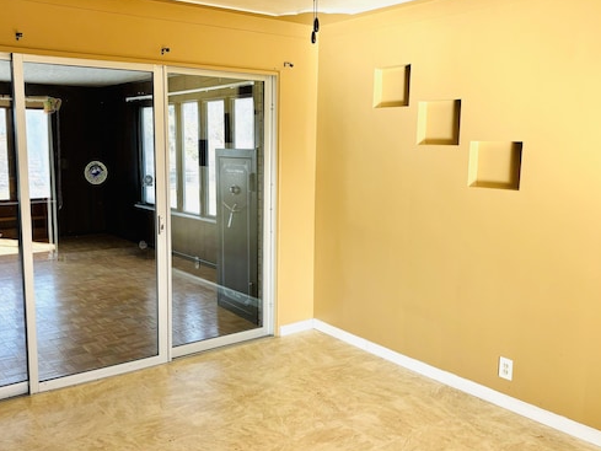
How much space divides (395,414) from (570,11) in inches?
93.4

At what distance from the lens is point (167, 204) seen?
3669 mm

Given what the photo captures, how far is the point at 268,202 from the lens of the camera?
4.24 metres

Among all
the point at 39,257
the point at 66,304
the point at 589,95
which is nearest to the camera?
the point at 589,95

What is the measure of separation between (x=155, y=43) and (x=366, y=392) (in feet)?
8.63

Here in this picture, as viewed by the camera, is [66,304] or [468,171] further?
[66,304]

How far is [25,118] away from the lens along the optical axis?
9.95 feet

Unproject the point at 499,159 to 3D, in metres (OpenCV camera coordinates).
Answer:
(1.17, -0.39, 3.27)

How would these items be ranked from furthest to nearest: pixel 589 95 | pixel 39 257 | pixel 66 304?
pixel 66 304 → pixel 39 257 → pixel 589 95

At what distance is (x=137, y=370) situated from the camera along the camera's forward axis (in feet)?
11.9

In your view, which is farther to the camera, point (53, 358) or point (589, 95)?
point (53, 358)

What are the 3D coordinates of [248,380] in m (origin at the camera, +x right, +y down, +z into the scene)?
(-0.35, 1.03, 3.56)

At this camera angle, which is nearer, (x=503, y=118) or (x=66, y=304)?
(x=503, y=118)

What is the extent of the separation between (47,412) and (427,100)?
300cm

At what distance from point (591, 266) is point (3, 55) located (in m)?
3.38

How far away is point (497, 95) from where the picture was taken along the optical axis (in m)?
3.16

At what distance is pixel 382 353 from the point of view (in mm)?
4000

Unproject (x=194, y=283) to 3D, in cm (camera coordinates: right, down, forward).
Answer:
(-85, 46, 427)

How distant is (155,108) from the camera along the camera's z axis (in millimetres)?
3549

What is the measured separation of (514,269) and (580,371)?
62 cm

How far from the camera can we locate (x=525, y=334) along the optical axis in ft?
10.3

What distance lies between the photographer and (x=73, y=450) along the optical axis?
267cm

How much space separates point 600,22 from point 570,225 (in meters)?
1.01
